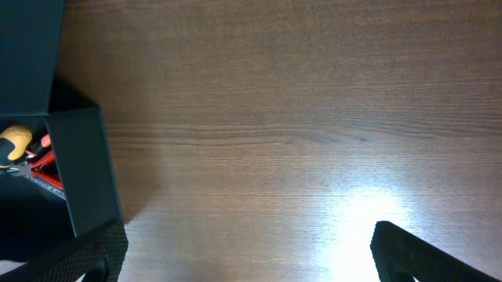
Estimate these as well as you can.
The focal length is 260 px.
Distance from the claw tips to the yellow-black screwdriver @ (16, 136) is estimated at 14.9 in.
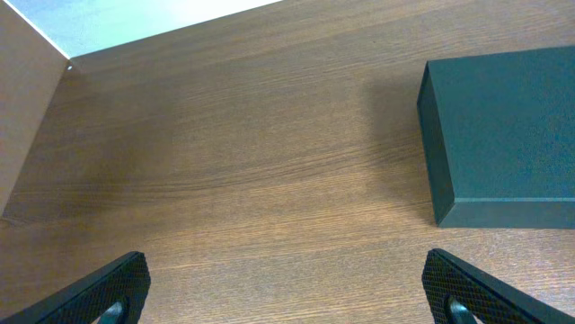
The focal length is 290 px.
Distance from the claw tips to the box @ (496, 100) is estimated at 12.6 in.
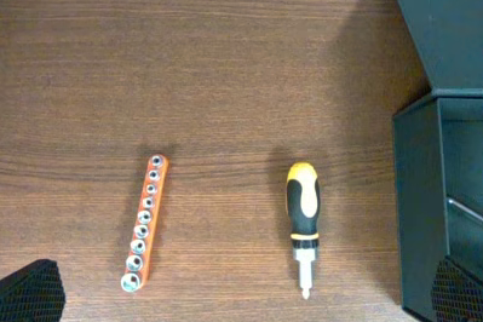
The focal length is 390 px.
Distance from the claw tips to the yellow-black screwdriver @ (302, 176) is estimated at 10.0 in.
